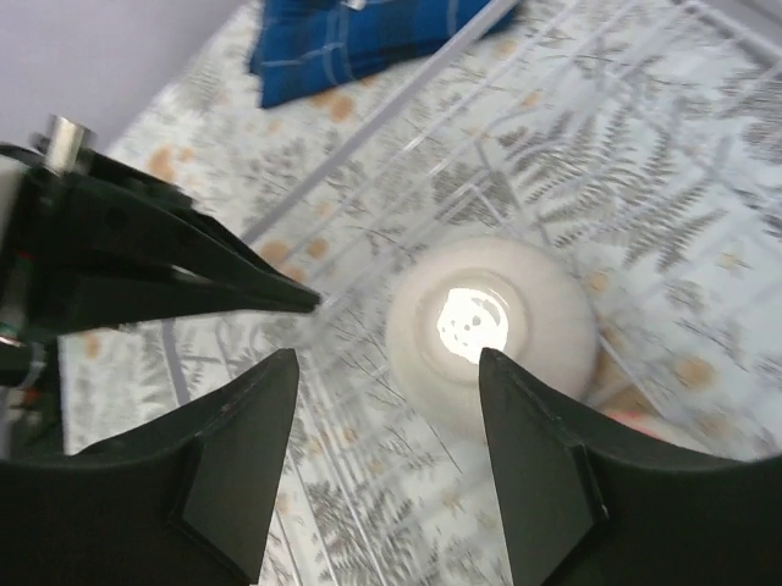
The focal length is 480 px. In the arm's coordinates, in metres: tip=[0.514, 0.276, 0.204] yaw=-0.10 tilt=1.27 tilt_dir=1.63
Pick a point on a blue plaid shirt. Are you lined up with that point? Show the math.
Blue plaid shirt: pixel (319, 45)
Spot straight below the gripper: (521, 418)
Error right in the image ≈ -0.152 m
Error up in the image ≈ 0.355 m
Image right, in the arm's axes = (cos(yaw), sin(yaw)) = (cos(-0.10), sin(-0.10)) = (0.995, -0.100)
Image up, in the arm's axes = (-sin(yaw), cos(yaw)) = (0.100, 0.995)
Move = error right × image right + error up × image up = -0.152 × (0.995, -0.100) + 0.355 × (0.100, 0.995) = (-0.116, 0.368) m
New position = tip + move = (0.514, 0.276) + (-0.116, 0.368) = (0.398, 0.644) m
Length of the move = √((-0.116)² + 0.368²) = 0.386 m
Lined up (within 0.02 m)? 0.386 ≥ 0.02, so no
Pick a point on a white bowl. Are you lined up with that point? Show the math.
White bowl: pixel (490, 292)
Spot straight below the gripper: (521, 418)
Error right in the image ≈ 0.013 m (measured parallel to the ground, though from here the point appears left of the landing spot)
Error up in the image ≈ 0.047 m
Image right, in the arm's axes = (cos(yaw), sin(yaw)) = (cos(-0.10), sin(-0.10)) = (0.995, -0.100)
Image up, in the arm's axes = (-sin(yaw), cos(yaw)) = (0.100, 0.995)
Move = error right × image right + error up × image up = 0.013 × (0.995, -0.100) + 0.047 × (0.100, 0.995) = (0.018, 0.045) m
New position = tip + move = (0.514, 0.276) + (0.018, 0.045) = (0.532, 0.321) m
Length of the move = √(0.018² + 0.045²) = 0.048 m
Lined up (within 0.02 m)? 0.048 ≥ 0.02, so no
